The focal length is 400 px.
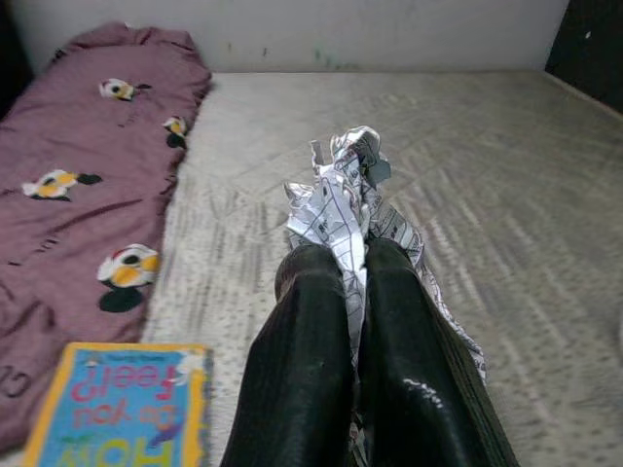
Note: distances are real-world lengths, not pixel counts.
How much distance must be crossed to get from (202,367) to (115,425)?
10.8 centimetres

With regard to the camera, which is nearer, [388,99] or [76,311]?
[76,311]

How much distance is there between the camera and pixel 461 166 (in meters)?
0.896

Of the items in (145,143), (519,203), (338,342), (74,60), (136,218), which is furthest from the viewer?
(74,60)

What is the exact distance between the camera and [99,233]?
0.653m

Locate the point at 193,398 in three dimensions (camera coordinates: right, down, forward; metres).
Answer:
(-0.135, 0.193, 0.456)

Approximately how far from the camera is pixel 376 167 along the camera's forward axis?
110 mm

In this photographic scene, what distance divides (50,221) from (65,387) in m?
0.361

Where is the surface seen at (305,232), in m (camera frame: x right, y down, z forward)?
(-0.001, 0.000, 0.096)

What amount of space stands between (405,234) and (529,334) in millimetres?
518

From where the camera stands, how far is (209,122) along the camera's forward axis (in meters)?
1.054

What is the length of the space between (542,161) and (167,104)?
37.09 inches

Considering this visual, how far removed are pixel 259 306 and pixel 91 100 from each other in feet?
2.756

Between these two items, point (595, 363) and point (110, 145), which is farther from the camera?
point (110, 145)

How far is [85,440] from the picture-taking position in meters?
0.399

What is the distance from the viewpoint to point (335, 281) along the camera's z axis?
72 mm

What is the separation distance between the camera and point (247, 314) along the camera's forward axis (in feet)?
1.838

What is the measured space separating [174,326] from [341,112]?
78.6 centimetres

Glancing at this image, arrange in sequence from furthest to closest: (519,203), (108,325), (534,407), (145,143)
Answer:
1. (145,143)
2. (519,203)
3. (108,325)
4. (534,407)

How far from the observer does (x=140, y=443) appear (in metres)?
0.409

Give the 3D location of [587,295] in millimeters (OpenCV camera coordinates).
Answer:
(417, 98, 600)

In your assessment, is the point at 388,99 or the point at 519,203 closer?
the point at 519,203

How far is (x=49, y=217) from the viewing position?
69.0 centimetres
